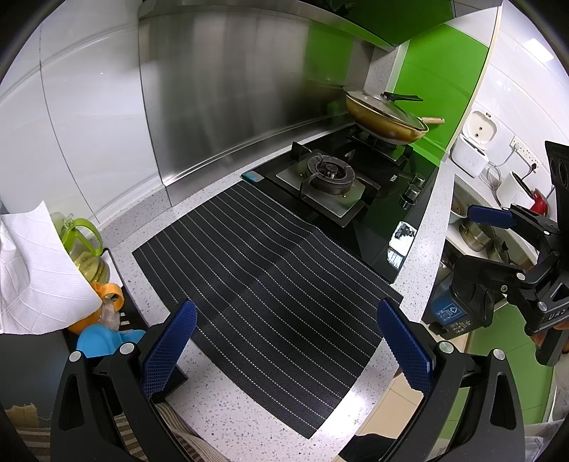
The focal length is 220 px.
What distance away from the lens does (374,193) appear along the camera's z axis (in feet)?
1.505

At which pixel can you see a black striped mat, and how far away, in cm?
[263,284], 35.0 cm

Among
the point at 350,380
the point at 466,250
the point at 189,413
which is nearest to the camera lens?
the point at 189,413

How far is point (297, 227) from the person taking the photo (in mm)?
429

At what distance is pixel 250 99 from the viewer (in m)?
0.413

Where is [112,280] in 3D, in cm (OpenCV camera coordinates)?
(-31.9, 7.5, 30.4)

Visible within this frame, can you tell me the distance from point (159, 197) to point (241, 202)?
175mm

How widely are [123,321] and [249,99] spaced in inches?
19.87

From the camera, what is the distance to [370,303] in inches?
13.73

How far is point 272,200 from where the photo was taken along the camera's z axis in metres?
0.471

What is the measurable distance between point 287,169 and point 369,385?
49.3cm

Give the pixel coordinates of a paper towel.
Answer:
[32,277]

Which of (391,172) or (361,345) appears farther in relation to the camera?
(391,172)

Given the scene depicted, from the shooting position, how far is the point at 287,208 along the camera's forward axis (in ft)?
1.506

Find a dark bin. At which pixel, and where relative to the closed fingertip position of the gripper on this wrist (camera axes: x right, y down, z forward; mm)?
[459,309], offset (930, 341, 726)

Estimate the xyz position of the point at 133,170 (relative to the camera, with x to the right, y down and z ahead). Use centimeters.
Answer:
(-27.4, -12.4, 31.1)

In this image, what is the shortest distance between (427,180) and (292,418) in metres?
0.788

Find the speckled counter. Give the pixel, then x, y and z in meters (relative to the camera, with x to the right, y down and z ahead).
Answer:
[228, 409], at (-0.079, 0.233, 0.226)

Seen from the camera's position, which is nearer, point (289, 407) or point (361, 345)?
point (289, 407)

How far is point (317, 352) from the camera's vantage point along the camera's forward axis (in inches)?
11.54

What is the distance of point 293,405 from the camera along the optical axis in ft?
0.791
